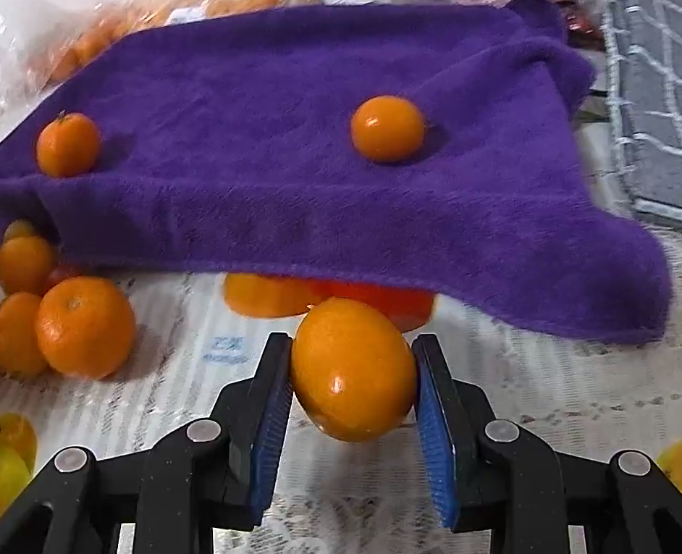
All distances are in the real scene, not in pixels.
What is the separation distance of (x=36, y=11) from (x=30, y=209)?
307mm

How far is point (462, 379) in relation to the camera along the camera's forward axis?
0.139 m

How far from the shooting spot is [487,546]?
10.3 cm

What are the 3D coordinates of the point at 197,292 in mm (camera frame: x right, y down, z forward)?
(-58, 7, 175)

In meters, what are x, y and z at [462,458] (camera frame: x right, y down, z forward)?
(0.022, 0.034, 0.076)

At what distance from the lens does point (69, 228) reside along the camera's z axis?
6.81 inches

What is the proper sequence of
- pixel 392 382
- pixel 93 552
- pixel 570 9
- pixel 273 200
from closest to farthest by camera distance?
pixel 93 552 → pixel 392 382 → pixel 273 200 → pixel 570 9

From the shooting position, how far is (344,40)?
29.0cm

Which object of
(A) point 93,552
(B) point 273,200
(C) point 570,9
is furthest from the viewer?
(C) point 570,9

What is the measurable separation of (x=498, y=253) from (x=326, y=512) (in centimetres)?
9.5

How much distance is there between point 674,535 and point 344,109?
0.796ft

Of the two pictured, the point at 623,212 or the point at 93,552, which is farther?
the point at 623,212

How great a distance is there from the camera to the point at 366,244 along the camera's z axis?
154 mm

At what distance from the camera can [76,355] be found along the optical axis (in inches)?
5.33

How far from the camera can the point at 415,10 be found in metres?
0.269

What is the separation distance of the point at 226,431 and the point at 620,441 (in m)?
0.116

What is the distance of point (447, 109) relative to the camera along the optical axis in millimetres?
212

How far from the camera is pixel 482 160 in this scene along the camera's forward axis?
0.177m

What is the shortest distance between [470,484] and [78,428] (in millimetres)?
140

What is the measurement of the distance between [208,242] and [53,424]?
98 millimetres

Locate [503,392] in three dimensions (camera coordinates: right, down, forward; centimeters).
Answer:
(5.1, 3.8, 13.2)

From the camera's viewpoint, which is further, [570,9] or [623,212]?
[570,9]

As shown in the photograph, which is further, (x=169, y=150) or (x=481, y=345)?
(x=169, y=150)
